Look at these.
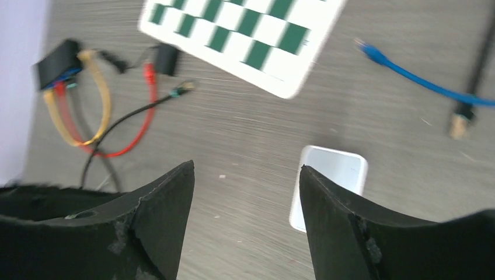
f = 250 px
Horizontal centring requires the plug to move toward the right.
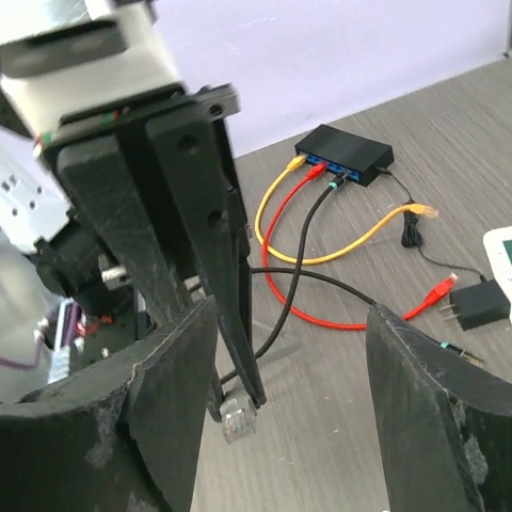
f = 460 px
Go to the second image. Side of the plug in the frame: right.
